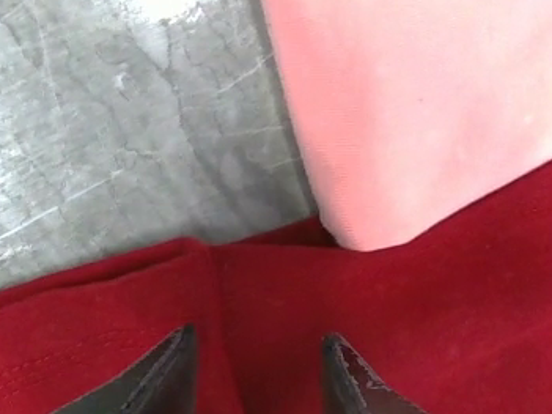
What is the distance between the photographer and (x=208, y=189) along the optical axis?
0.541ft

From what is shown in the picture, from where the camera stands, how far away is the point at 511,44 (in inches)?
5.50

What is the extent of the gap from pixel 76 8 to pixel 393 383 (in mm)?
129

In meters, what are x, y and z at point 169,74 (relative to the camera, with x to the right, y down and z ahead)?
(-0.027, -0.032, 0.157)

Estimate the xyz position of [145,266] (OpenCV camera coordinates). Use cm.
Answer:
(-3.5, 1.6, 16.4)

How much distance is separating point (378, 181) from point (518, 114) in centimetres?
3.6

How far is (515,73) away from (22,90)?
0.379 ft

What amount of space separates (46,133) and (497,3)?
10.9 cm

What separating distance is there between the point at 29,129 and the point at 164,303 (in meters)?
0.055

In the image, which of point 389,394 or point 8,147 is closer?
point 389,394

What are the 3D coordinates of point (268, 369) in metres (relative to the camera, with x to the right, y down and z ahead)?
(-0.002, 0.046, 0.170)

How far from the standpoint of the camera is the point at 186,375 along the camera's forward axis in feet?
0.423

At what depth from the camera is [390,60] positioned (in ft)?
0.441

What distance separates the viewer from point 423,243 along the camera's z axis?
168 mm

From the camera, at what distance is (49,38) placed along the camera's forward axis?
151 millimetres

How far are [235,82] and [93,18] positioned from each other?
0.037 metres

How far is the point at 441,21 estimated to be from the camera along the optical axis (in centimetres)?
13.5

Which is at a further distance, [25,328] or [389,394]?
[25,328]

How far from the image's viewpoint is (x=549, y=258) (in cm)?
16.9

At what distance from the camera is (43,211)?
0.521ft
